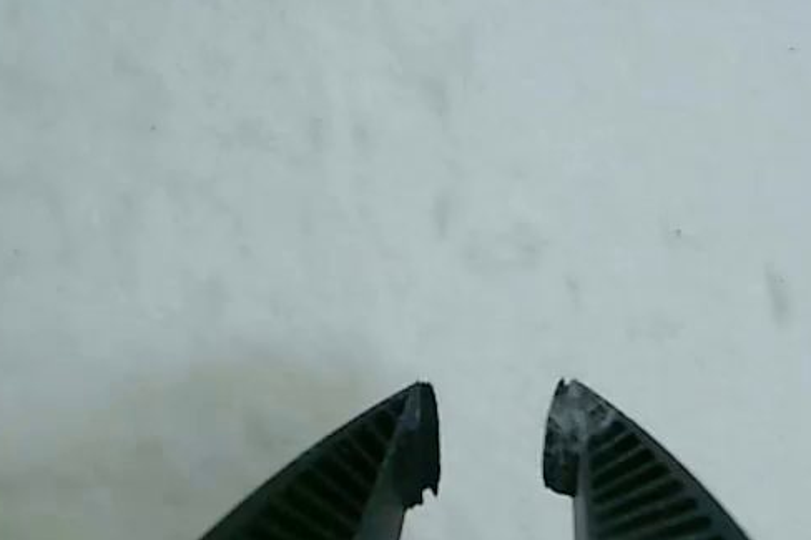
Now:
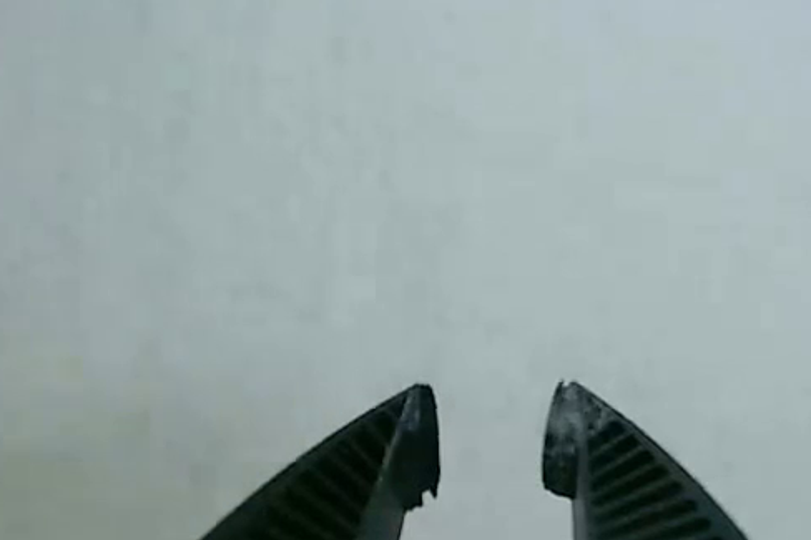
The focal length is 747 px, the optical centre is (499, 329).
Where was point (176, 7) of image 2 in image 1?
out of view
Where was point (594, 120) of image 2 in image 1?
out of view
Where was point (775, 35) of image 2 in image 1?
out of view
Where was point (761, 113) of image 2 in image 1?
out of view
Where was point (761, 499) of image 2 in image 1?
out of view
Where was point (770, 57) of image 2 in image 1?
out of view
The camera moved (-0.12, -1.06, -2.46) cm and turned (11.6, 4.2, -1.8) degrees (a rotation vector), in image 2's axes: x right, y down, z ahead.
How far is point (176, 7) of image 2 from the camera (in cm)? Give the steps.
Match in image 1: out of view, so can't triangulate
Estimated depth ≈ 22.1 cm
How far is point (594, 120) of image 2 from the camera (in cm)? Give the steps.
Match in image 1: out of view, so can't triangulate
Estimated depth ≈ 28.0 cm
